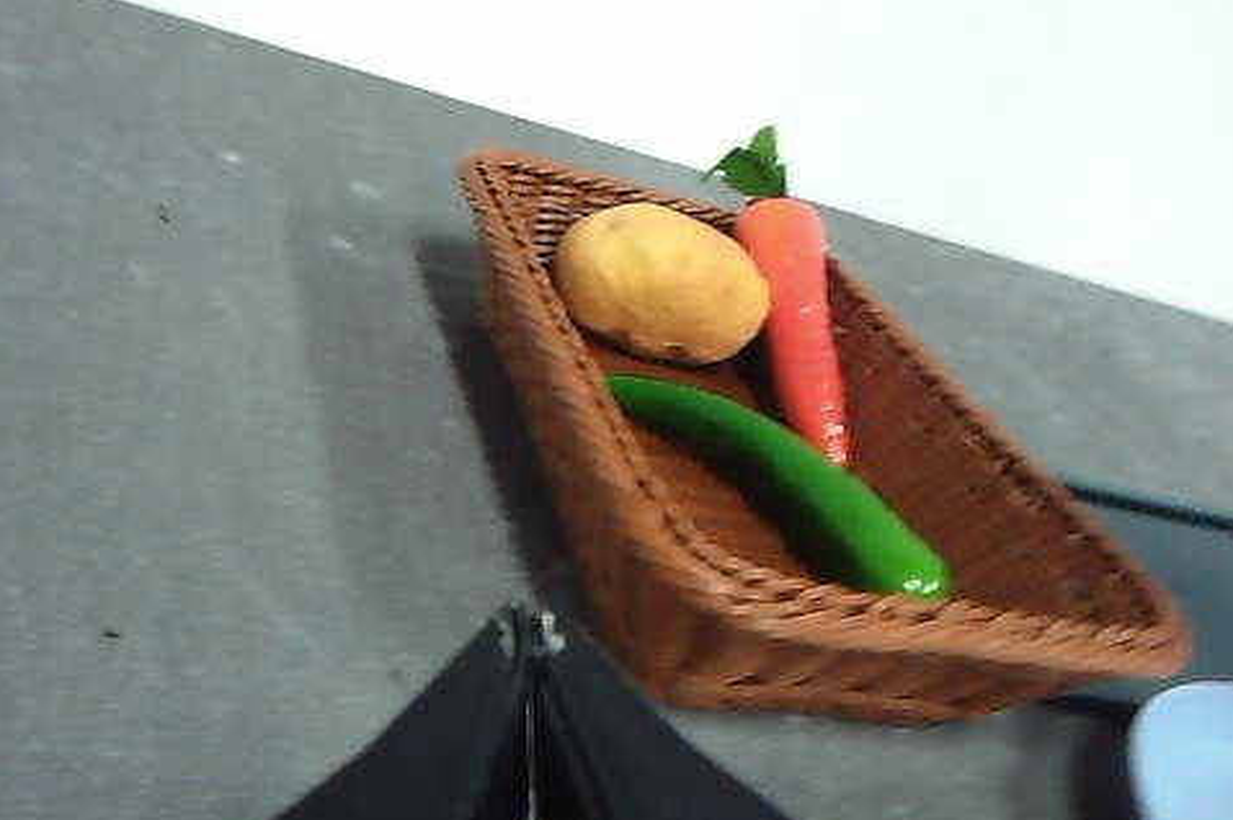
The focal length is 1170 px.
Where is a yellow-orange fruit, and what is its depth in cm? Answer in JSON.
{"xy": [661, 284], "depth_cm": 47.2}
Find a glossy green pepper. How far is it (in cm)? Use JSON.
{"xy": [782, 486], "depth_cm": 40.9}
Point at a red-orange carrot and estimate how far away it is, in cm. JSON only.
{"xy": [800, 315], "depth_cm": 49.8}
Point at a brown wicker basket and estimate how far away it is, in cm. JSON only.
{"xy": [718, 586], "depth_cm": 28.6}
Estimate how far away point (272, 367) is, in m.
0.41
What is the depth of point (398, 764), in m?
0.09
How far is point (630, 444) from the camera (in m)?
0.33
